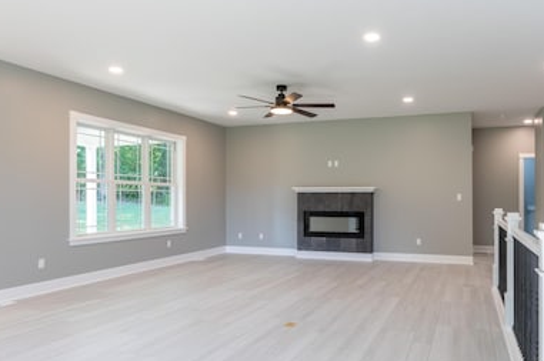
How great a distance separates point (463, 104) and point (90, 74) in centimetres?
570

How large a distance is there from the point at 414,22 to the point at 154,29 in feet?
7.86

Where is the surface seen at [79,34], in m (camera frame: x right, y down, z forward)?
(-1.84, -1.39, 4.47)

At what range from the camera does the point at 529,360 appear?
2.59 metres

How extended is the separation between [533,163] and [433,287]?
16.2ft

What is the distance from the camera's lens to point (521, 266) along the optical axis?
10.7 feet

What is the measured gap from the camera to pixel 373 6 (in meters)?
3.66

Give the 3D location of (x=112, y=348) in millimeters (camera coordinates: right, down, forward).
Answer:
(-1264, 1345, 3453)

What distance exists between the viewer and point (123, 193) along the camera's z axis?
7.21m

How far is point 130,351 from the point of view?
338 centimetres

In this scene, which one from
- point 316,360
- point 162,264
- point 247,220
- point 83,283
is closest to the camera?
point 316,360

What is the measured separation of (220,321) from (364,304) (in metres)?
1.67

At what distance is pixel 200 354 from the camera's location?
10.7 ft

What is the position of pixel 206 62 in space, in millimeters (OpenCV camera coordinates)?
(-745, -1358, 5236)

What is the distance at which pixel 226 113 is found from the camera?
8.22 meters

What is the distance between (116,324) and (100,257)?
8.58ft

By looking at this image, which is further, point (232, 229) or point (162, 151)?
point (232, 229)

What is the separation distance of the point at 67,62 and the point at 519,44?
196 inches

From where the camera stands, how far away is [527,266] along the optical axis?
294 cm

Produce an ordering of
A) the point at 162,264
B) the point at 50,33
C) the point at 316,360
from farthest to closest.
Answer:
the point at 162,264
the point at 50,33
the point at 316,360

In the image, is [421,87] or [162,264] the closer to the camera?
[421,87]

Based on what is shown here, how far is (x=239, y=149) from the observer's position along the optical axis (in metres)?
9.70

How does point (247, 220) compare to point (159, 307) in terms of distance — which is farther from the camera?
point (247, 220)
